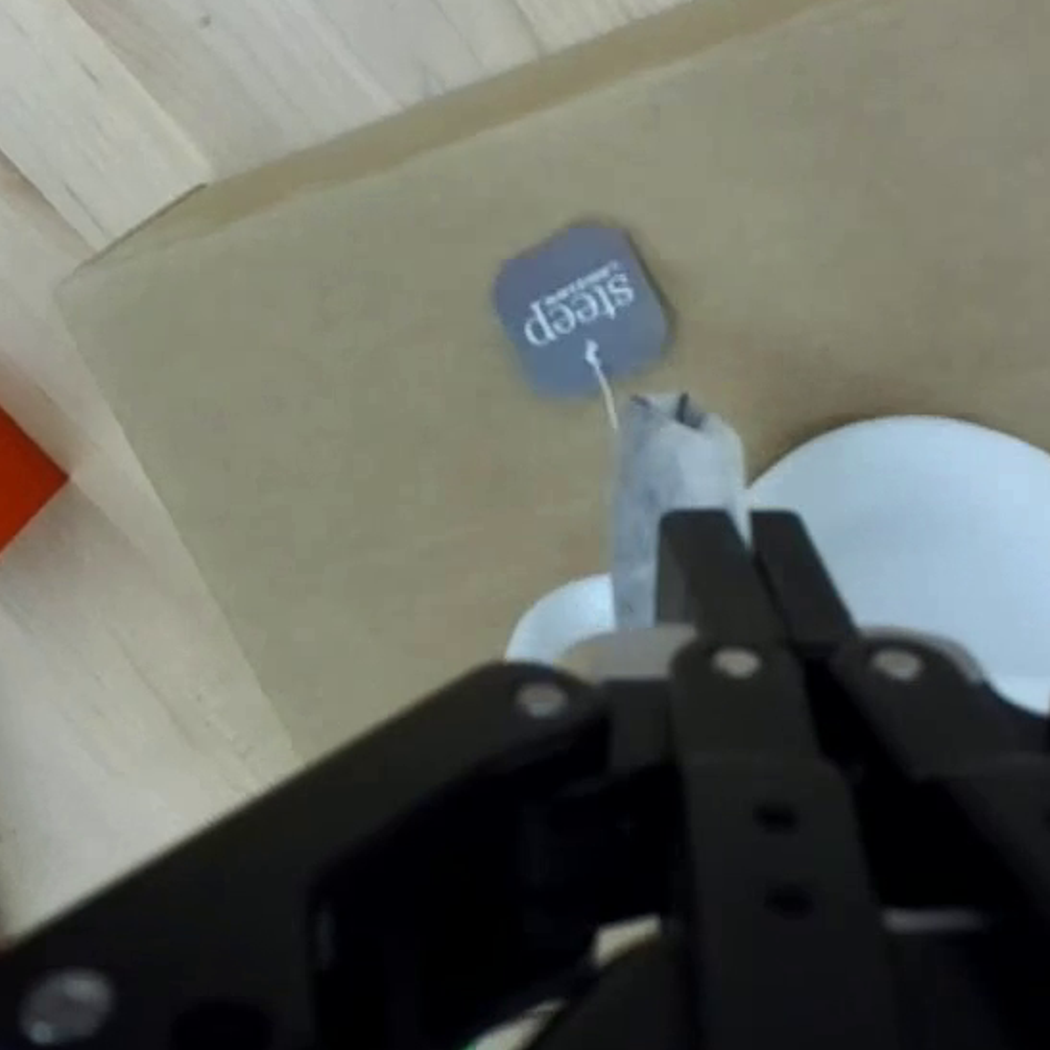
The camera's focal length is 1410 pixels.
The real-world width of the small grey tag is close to 2.8 cm.
